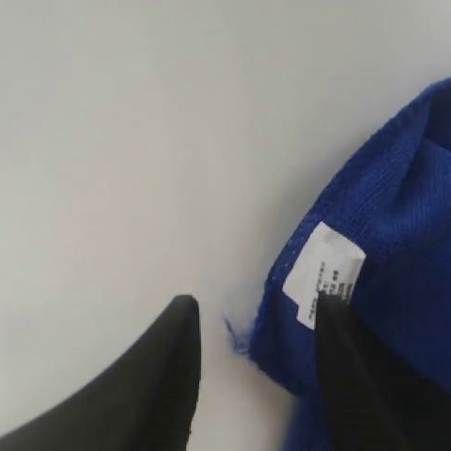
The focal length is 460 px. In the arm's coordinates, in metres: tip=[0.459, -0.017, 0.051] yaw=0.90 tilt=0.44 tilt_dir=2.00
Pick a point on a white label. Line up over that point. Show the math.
White label: at (330, 272)
Where the gripper would land: (233, 303)
Gap right in the picture ≈ 0.029 m
Gap up in the picture ≈ 0.012 m
Picture right, in the arm's axes = (cos(yaw), sin(yaw)) = (cos(0.90), sin(0.90)) = (0.622, 0.783)
Picture up, in the arm's axes = (-sin(yaw), cos(yaw)) = (-0.783, 0.622)
Move = gap right × picture right + gap up × picture up = 0.029 × (0.622, 0.783) + 0.012 × (-0.783, 0.622) = (0.009, 0.030) m
Goal = tip + move = (0.459, -0.017) + (0.009, 0.030) = (0.468, 0.013) m
Length of the move = √(0.009² + 0.030²) = 0.031 m
Lined up before moving (within 0.02 m)? 0.031 ≥ 0.02, so no
